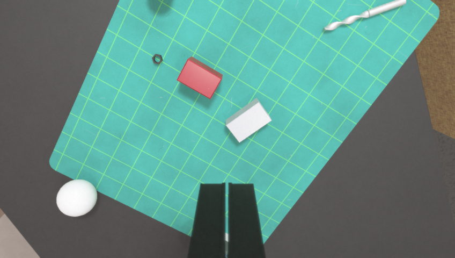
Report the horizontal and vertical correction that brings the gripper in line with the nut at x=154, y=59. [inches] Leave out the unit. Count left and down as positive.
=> 3, -1
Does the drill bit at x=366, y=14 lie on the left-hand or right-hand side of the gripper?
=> right
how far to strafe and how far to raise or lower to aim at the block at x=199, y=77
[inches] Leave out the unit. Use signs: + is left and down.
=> 1, 0
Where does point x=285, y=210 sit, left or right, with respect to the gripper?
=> right
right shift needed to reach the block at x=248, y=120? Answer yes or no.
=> yes
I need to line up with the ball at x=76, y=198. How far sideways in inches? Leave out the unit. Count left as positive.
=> 7
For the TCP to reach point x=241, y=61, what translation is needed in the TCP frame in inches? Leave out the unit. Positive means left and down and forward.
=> -1, -1, 10
